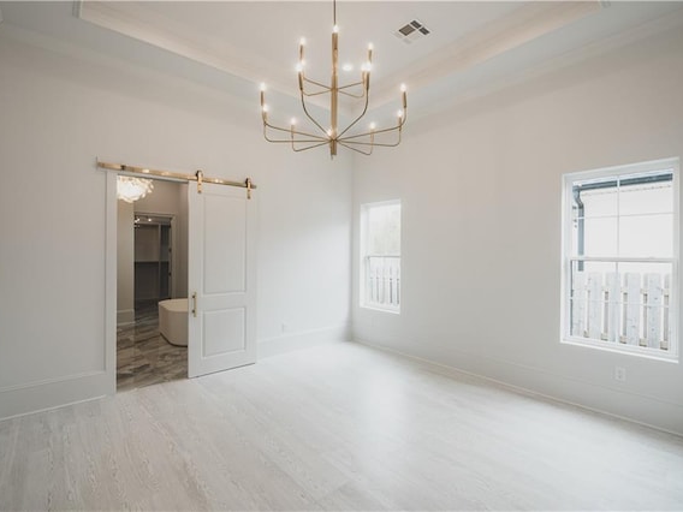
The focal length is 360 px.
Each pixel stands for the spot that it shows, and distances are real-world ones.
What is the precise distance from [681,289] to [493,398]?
176 cm

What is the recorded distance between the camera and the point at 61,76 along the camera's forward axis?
3.18m

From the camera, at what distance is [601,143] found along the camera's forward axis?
3.28m

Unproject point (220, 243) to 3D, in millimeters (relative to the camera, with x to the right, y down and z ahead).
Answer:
(-1444, -151, 4211)

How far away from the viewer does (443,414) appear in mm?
3161

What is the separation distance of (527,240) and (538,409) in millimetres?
1626

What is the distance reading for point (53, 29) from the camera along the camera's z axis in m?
3.00

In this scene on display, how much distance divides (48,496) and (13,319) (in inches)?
66.2

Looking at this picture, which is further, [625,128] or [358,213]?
[358,213]

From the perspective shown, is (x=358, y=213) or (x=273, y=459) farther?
(x=358, y=213)

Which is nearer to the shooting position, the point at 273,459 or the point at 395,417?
the point at 273,459

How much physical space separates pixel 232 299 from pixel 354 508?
288 cm

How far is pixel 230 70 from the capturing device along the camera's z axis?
12.2ft

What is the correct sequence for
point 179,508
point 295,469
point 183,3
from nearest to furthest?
point 179,508
point 295,469
point 183,3

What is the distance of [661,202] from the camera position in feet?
10.2

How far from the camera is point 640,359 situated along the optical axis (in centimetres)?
307

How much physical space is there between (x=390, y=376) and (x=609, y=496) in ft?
7.25

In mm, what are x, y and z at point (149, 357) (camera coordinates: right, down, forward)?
(-2560, 1354, 4684)

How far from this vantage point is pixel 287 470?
7.56 ft

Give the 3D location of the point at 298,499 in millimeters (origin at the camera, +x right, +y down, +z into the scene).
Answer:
(-247, 1393, 2035)

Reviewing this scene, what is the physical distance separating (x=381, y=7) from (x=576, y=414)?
391 centimetres

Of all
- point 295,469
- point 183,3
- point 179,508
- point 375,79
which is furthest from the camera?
point 375,79

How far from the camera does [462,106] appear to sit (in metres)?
4.30
